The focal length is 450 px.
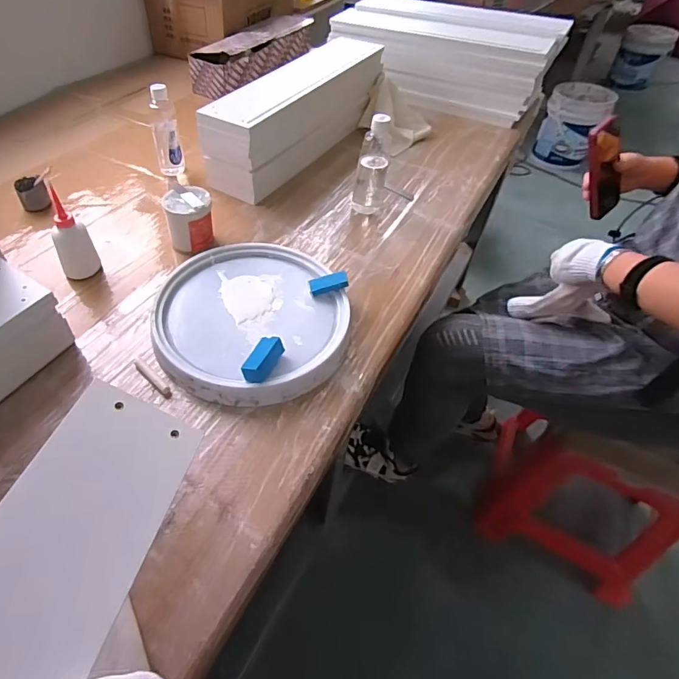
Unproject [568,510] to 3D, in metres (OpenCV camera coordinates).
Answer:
(0.611, 0.459, 1.450)

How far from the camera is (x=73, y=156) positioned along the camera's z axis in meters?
0.966

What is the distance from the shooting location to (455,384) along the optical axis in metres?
0.835

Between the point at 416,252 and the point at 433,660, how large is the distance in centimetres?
97.6

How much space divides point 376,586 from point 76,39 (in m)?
1.850

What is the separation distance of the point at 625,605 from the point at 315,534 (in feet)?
2.558

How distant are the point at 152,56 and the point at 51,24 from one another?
328mm

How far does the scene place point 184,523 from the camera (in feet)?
1.620

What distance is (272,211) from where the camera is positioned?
888mm

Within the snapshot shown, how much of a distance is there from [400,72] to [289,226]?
734 mm

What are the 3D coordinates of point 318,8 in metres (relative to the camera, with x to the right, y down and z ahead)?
(-0.089, -1.326, 1.671)

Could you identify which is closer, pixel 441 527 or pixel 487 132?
pixel 487 132

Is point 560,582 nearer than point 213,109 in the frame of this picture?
No

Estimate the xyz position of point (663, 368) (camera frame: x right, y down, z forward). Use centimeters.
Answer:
(47.1, 3.3, 77.9)

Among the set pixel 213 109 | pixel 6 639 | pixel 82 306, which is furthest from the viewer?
pixel 213 109

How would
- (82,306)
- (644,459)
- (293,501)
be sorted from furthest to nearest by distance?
(644,459) > (82,306) > (293,501)

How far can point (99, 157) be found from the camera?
38.56 inches

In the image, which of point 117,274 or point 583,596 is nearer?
point 117,274

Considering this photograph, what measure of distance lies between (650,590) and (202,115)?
149.2cm

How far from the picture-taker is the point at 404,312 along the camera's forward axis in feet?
2.427

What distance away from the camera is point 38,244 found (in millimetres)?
721

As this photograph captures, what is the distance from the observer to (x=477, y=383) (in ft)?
2.746

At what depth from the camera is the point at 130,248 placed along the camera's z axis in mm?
777
